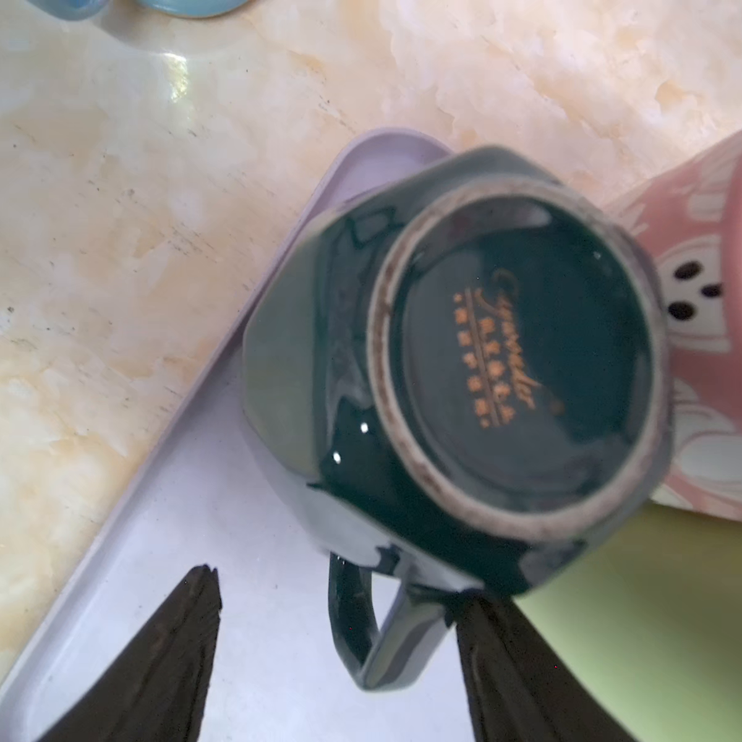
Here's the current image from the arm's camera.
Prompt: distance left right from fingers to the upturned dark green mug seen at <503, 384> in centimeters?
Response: 2.4cm right

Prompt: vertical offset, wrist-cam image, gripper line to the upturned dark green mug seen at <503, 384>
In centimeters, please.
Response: 5.9cm up

